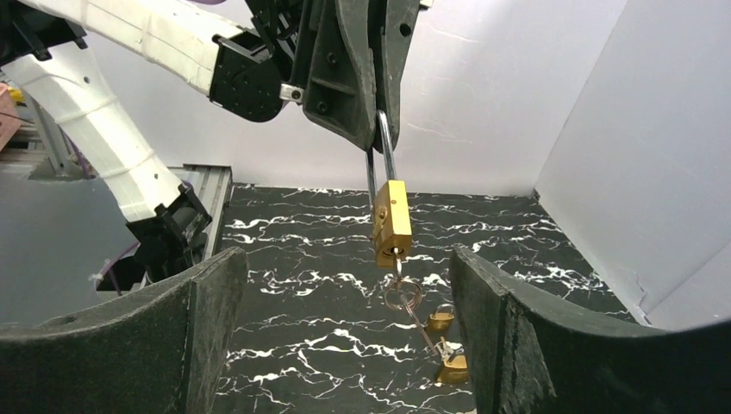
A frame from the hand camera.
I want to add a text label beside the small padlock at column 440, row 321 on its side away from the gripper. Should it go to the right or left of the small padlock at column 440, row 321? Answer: right
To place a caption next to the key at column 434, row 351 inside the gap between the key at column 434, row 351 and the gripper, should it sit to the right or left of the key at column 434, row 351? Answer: left
